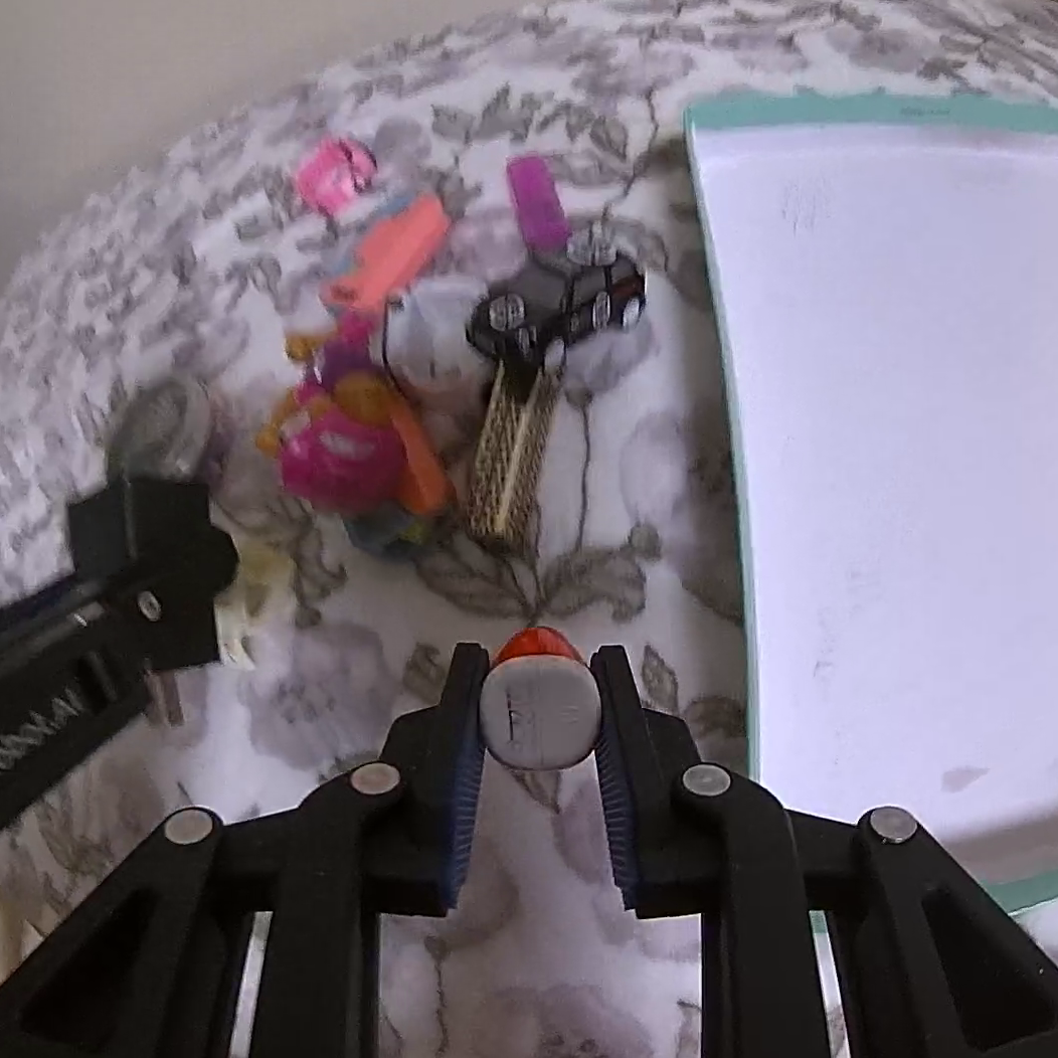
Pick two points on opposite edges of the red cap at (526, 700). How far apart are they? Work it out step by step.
Real span ~ 2.0 cm
Endpoints: (480, 703), (600, 697)
Apparent span = sqrt((600 - 480)**2 + (703 - 697)**2) = 120 px
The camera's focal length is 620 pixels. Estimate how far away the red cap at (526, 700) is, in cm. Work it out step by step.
Distance = focal length * real span / apparent span = 620 * 2.0 / 120 = 10.3 cm
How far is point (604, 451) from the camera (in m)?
0.210
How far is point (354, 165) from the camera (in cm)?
31.2
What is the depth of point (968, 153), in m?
0.203
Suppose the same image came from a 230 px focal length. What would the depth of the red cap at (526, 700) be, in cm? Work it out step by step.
Distance = focal length * real span / apparent span = 230 * 2.0 / 120 = 3.8 cm
